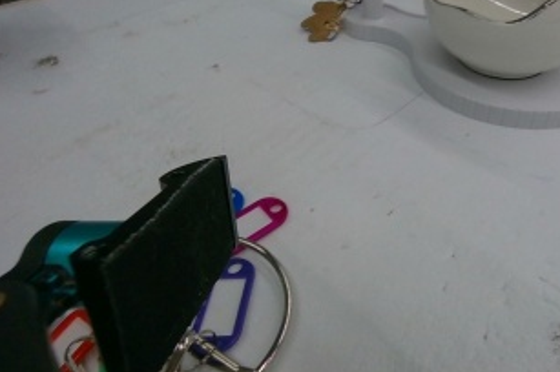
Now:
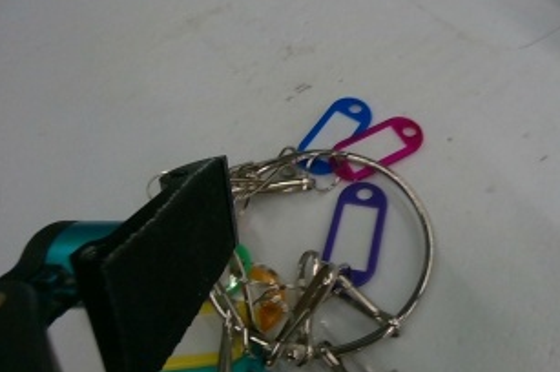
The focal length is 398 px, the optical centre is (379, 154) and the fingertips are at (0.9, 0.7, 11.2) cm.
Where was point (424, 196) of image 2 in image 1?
[286, 261]
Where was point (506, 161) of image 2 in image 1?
[358, 220]
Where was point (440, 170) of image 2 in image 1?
[302, 237]
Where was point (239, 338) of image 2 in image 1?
out of view
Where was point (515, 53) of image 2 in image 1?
[368, 131]
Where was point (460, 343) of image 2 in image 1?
out of view
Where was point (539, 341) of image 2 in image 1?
[383, 367]
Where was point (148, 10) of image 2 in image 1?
[36, 135]
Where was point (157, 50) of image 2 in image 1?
[43, 170]
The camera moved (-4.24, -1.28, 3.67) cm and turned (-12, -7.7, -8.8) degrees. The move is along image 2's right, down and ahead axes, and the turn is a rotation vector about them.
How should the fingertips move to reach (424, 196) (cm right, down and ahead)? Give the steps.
In image 1: (286, 261)
Lens distortion: small
Without the rotation = (286, 261) rotated by (12, 7.7, 8.8) degrees = (335, 163)
Disparity in x = 335 - 424 = -89 px
Pixels from centre = 335 - 379 = -44 px
Depth = (focal length * move right - pixels from centre * move ahead) / disparity = (398 * (-4.24) - (-44) * 3.67) / (-89) = (-1687.52 - (-161.48)) / (-89) = -1526.04 / (-89) = 17.1 cm
Right of the camera = (x - centre x) * depth / focal length = (424 - 379) * 17.1 / 398 = 1.9 cm
Down from the camera = (y - centre y) * depth / focal length = (196 - 154) * 17.1 / 398 = 1.8 cm
Offset = (right, down, depth) - fingertips = (1.9, 1.8, 17.1) - (0.9, 0.7, 11.2) = (1.0, 1.1, 5.9) cm
Between the fingers? no
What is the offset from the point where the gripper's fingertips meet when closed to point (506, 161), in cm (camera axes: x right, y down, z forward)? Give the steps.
In image 1: (358, 220)
Lens distortion: small
Without the rotation = (358, 220) rotated by (12, 7.7, 8.8) degrees = (408, 136)
Disparity in x = 408 - 506 = -98 px
Pixels from centre = 408 - 379 = 29 px
Depth = (focal length * move right - pixels from centre * move ahead) / disparity = (398 * (-4.24) - 29 * 3.67) / (-98) = (-1687.52 - 106.43) / (-98) = -1793.95 / (-98) = 18.3 cm
Right of the camera = (x - centre x) * depth / focal length = (506 - 379) * 18.3 / 398 = 5.8 cm
Down from the camera = (y - centre y) * depth / focal length = (161 - 154) * 18.3 / 398 = 0.3 cm
Offset = (right, down, depth) - fingertips = (5.8, 0.3, 18.3) - (0.9, 0.7, 11.2) = (4.9, -0.4, 7.1) cm
Between the fingers? no
